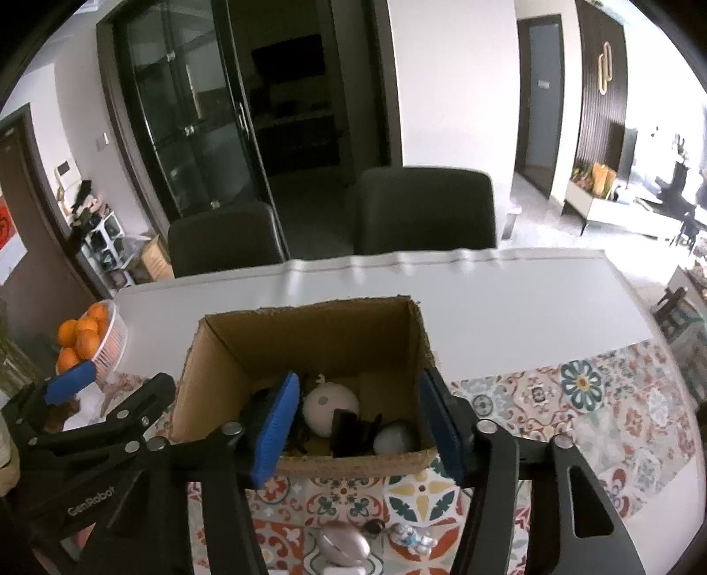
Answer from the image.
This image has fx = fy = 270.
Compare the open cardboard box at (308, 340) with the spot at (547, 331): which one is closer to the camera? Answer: the open cardboard box at (308, 340)
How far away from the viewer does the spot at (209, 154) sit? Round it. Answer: 119 centimeters
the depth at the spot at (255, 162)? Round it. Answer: 123 centimeters
